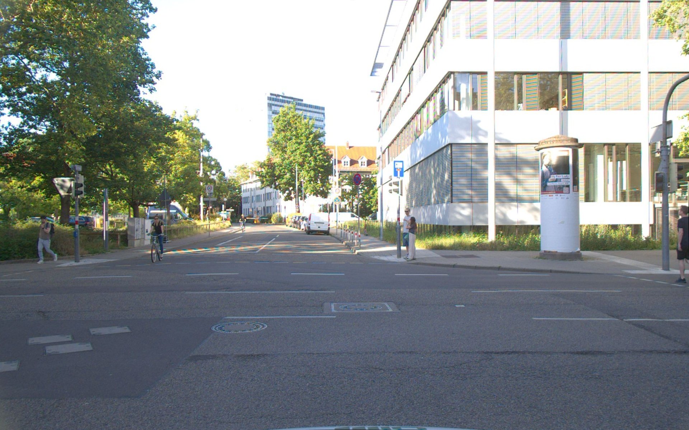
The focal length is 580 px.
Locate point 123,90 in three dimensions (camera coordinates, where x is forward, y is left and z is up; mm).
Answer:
(28506, 11123, 5683)

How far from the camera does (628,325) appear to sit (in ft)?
26.7

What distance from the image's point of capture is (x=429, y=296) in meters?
11.3

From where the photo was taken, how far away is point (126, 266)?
1983 cm

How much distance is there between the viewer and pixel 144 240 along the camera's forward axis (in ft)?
105

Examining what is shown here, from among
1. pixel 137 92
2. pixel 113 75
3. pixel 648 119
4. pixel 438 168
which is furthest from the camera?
pixel 438 168

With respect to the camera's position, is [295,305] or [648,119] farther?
[648,119]

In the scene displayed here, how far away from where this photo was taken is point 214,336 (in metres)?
7.40

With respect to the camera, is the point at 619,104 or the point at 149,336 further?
the point at 619,104

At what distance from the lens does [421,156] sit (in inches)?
1602

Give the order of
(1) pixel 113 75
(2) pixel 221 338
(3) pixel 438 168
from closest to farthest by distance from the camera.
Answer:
(2) pixel 221 338
(1) pixel 113 75
(3) pixel 438 168

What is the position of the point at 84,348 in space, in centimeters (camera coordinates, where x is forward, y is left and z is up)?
(693, 318, -156)

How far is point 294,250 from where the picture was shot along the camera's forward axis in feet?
90.4

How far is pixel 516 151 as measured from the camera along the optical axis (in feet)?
104

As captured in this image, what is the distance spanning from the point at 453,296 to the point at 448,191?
2180cm

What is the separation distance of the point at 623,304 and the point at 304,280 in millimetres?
7367

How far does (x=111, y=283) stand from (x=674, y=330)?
1193 cm

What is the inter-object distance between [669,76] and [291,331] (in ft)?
104

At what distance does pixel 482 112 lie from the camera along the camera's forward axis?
31595mm

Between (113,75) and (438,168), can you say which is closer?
(113,75)

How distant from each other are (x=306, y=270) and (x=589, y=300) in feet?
28.3

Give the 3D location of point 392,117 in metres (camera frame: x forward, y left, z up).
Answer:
(61.60, -4.51, 9.52)

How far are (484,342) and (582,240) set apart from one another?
62.8 ft
